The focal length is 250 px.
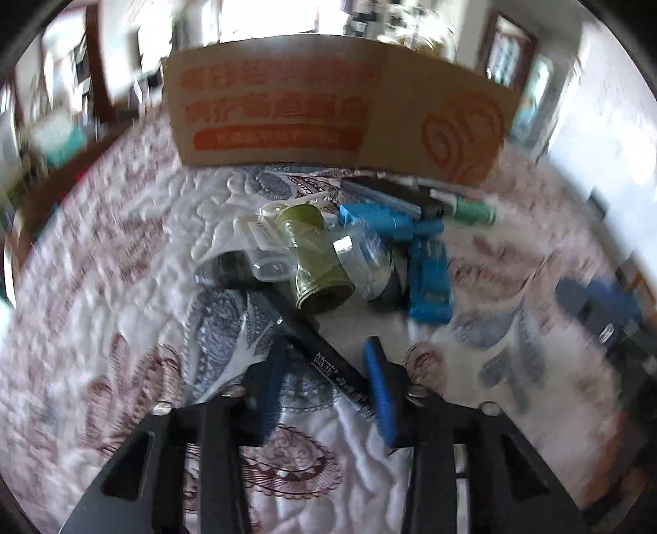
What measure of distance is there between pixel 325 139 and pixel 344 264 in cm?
14.1

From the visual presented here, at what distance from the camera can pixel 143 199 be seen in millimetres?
190

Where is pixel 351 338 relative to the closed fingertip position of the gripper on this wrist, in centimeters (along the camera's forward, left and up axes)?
(0.5, -1.5, 0.4)

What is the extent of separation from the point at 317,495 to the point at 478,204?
9.78 inches

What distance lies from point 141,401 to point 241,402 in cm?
8.3

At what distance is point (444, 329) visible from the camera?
14.1 cm

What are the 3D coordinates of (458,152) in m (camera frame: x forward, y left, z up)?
(0.199, -0.131, 0.126)

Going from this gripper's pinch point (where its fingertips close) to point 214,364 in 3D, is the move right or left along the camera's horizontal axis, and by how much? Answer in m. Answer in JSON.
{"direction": "left", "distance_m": 0.058}

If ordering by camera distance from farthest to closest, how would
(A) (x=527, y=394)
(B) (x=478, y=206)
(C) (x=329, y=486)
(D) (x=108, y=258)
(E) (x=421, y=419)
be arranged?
(B) (x=478, y=206)
(D) (x=108, y=258)
(A) (x=527, y=394)
(C) (x=329, y=486)
(E) (x=421, y=419)

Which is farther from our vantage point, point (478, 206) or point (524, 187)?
point (524, 187)

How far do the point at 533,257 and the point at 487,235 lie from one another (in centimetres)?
6.3

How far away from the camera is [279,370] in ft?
0.32

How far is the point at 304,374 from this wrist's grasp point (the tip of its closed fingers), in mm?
18

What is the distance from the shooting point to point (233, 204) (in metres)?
0.19

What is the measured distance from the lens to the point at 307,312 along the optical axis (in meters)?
0.14

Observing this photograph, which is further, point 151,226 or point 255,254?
point 151,226

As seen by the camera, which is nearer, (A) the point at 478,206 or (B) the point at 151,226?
(B) the point at 151,226

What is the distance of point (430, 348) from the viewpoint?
13.4 cm

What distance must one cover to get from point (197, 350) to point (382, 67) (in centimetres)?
23.2

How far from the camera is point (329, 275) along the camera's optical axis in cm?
12.1

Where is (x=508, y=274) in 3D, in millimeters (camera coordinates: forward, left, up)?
(174, -155, 6)

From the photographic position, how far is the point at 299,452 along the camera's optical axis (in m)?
0.10

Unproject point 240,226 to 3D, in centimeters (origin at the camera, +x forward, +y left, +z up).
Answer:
(15.9, 5.6, 3.6)

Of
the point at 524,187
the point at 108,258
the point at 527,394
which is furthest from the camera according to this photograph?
the point at 524,187

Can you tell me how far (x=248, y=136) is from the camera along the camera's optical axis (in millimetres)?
192

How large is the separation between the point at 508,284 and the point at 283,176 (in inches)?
8.51

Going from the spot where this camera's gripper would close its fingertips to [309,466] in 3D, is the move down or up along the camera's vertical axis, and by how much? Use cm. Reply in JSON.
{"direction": "down", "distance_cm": 5.2}
